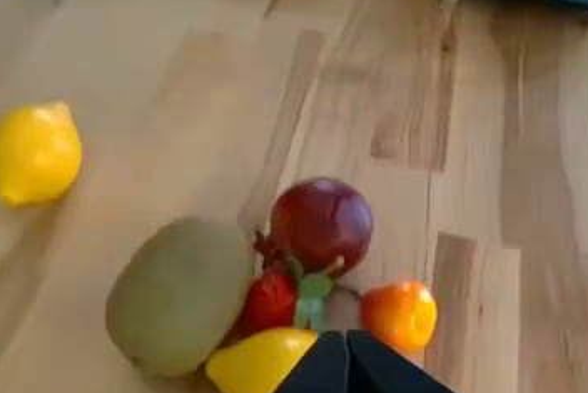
Sweeping the greenish-brown kiwi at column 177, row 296 closer to the yellow fruit at column 32, row 149: fingers go on which side of the greenish-brown kiwi, left or right, in the camera view?
right

If the frame were rotated by one half-turn, where would the greenish-brown kiwi sit relative to the yellow fruit at column 32, row 149, right or left?
left

Suppose the gripper picks items starting from the bottom of the frame and working up. Which of the yellow fruit at column 32, row 149 or the greenish-brown kiwi does it pick first?
the greenish-brown kiwi

Treating the picture as a map oriented with south at the top, which is further south: the greenish-brown kiwi or the dark red fruit at column 321, row 213?
the dark red fruit

